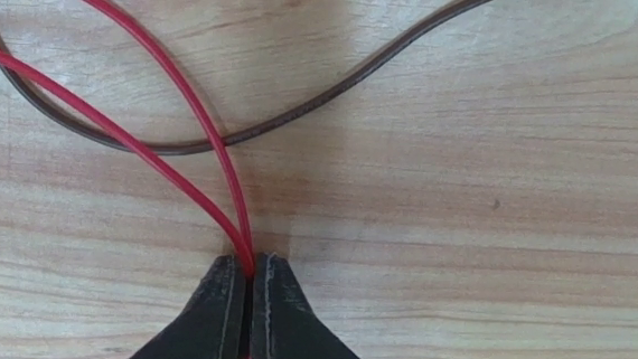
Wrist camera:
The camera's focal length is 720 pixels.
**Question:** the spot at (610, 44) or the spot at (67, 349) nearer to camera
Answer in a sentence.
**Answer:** For the spot at (610, 44) versus the spot at (67, 349), closer to the camera is the spot at (610, 44).

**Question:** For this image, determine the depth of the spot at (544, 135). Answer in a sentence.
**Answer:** In camera coordinates, the spot at (544, 135) has a depth of 5.5 inches.

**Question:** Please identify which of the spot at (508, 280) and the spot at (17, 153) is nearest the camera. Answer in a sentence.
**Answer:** Depth-wise, of the spot at (508, 280) and the spot at (17, 153), the nearer is the spot at (17, 153).

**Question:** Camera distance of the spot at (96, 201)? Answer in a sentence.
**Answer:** The camera is separated from the spot at (96, 201) by 5.5 inches.

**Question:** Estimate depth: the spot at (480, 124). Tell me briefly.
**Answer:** The spot at (480, 124) is at a depth of 5.4 inches.

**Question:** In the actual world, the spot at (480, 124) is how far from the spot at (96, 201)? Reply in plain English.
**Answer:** Straight-line distance, the spot at (480, 124) to the spot at (96, 201): 3.0 inches.

